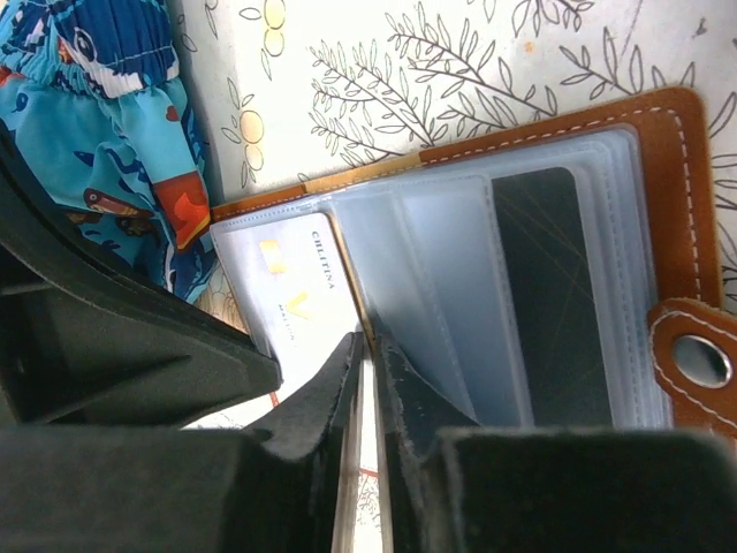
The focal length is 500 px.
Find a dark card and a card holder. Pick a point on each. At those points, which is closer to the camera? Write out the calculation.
Dark card: pixel (552, 301), depth: about 11.0 cm
Card holder: pixel (673, 173), depth: about 9.0 cm
Comparison: 9.0 < 11.0
Answer: card holder
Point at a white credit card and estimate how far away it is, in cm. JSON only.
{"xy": [298, 281], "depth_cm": 16.1}
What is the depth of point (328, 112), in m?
0.14
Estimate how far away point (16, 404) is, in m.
0.13
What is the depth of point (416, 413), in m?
0.09
